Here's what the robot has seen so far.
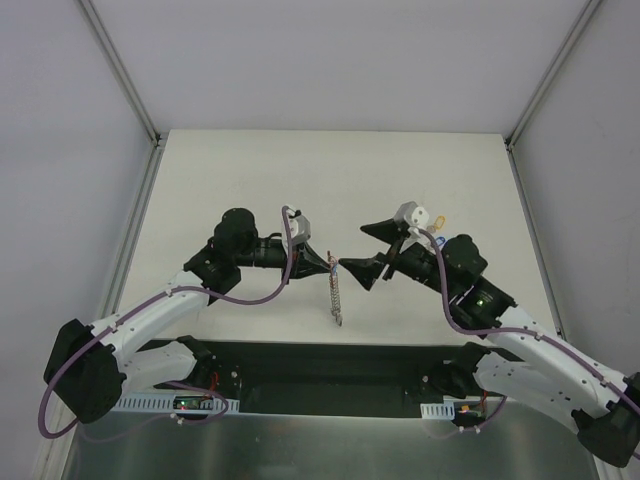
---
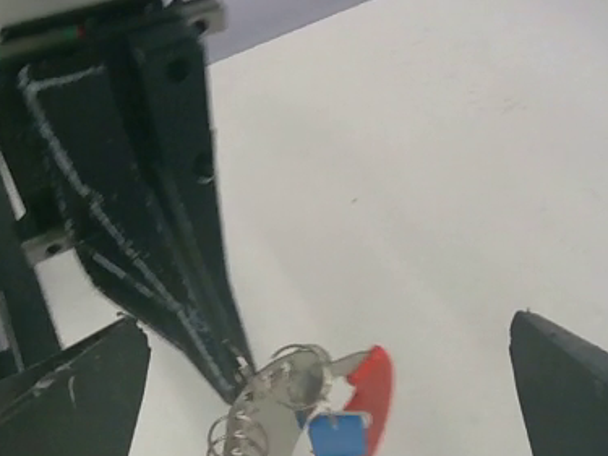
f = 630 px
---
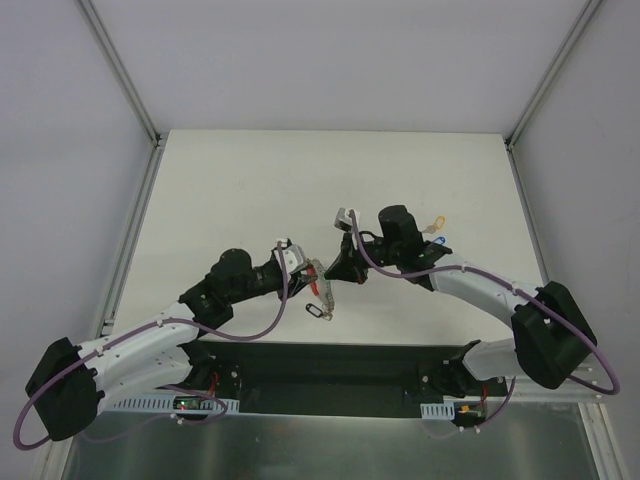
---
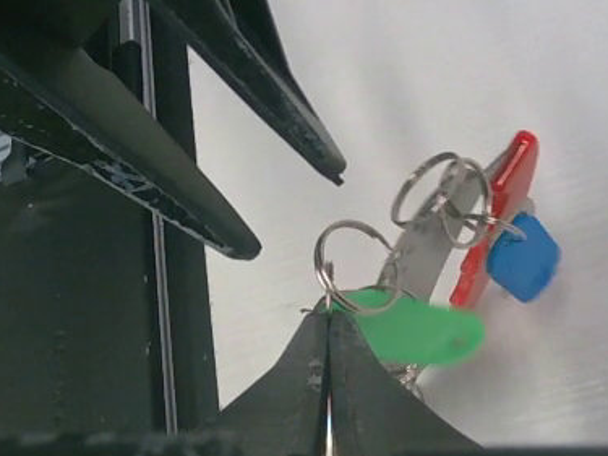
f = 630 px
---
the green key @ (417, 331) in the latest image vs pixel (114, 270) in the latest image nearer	The green key @ (417, 331) in the latest image.
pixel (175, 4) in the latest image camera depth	12 cm.
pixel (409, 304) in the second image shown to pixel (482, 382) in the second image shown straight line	8 cm.
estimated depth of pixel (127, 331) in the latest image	34 cm.
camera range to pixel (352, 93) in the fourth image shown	34 cm.
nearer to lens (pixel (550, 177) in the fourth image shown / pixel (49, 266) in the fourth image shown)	Pixel (550, 177) in the fourth image shown.
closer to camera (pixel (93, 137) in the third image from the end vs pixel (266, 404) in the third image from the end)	Pixel (93, 137) in the third image from the end.
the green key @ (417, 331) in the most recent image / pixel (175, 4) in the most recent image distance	9 cm.
